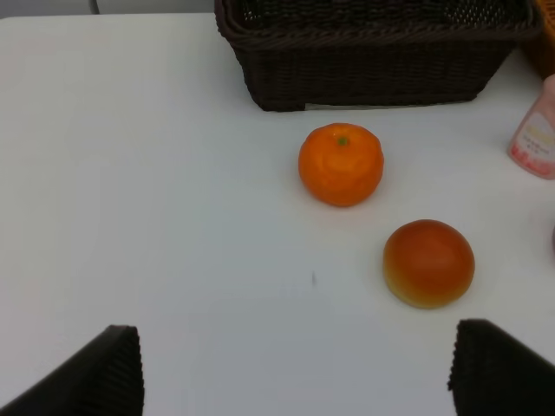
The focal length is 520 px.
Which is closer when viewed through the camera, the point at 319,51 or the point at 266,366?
the point at 266,366

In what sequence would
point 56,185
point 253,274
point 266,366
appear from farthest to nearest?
point 56,185 → point 253,274 → point 266,366

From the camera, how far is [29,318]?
370 millimetres

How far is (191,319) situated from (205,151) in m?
0.163

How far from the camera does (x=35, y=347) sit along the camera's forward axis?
0.358 metres

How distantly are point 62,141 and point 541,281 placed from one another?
41.2 centimetres

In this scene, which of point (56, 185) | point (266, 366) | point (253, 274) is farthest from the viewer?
point (56, 185)

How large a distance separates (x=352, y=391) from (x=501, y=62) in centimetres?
31.0

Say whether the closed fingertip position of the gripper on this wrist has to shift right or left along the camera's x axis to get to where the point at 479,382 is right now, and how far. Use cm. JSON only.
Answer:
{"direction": "right", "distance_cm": 3.7}

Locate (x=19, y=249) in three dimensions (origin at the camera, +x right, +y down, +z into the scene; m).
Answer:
(-0.200, 0.029, 0.404)

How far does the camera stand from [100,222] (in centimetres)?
42.2

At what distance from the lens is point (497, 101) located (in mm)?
517

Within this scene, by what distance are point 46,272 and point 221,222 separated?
134mm

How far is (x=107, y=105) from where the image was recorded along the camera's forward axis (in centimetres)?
50.2

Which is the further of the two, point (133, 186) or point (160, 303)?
point (133, 186)

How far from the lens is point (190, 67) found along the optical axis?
0.540 m

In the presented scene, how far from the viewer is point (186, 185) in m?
0.447

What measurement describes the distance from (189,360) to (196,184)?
0.507 feet

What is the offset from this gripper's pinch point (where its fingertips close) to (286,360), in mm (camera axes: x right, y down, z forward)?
(-1, 71, 232)

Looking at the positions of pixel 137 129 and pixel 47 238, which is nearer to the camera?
pixel 47 238

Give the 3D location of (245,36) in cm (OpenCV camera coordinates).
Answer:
(-2.9, -14.0, 42.3)

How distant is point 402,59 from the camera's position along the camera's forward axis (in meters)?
0.452

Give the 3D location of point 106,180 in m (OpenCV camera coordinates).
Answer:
(-0.149, -0.026, 0.447)

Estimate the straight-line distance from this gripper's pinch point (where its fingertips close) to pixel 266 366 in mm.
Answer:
242

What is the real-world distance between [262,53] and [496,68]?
20.8 centimetres

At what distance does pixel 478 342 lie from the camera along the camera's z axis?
0.108 meters

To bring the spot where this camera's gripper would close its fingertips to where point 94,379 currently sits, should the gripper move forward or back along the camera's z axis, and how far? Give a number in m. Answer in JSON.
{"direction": "back", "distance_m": 0.029}
